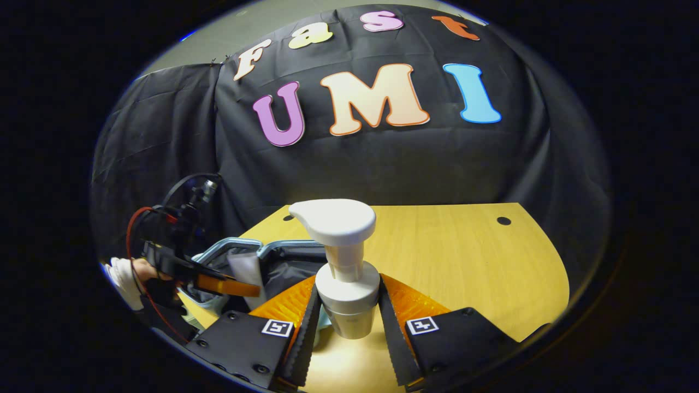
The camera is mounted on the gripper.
**Find the depth of pixel (300,293).**
Roughly 10.4 centimetres.

**How far from the camera would you say pixel (336,156) is?**
About 67.9 centimetres.

**Which object lies further away from the lens, pixel (336,124) or pixel (241,302)?**
Pixel (336,124) is further away.

**What's the depth of pixel (269,213) in this frame?**
Estimated at 93.9 centimetres.

**Estimate the distance from the camera to pixel (403,277).**
Its depth is about 36.1 centimetres.

**What's the distance from my viewpoint to pixel (395,195)?**
68.6 centimetres.

**Distance between pixel (269,213) and pixel (336,156) please**
It's about 56.8 centimetres.

